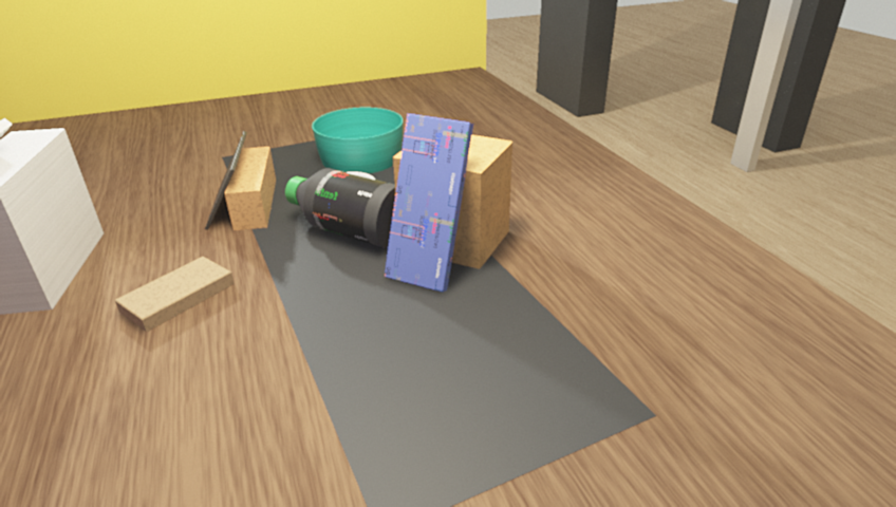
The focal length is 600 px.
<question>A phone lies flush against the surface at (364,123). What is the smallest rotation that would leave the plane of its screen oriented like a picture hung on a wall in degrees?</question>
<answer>~6°.</answer>
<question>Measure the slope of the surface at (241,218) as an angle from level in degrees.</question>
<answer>~90°.</answer>
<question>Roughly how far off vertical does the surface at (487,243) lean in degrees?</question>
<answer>~0°.</answer>
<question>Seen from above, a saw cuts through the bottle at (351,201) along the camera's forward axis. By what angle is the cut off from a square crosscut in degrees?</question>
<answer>~30°.</answer>
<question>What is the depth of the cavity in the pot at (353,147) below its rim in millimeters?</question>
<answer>~48 mm.</answer>
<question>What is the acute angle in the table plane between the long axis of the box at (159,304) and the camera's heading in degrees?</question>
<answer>~38°.</answer>
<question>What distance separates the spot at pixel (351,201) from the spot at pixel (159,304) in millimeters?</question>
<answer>~195 mm.</answer>
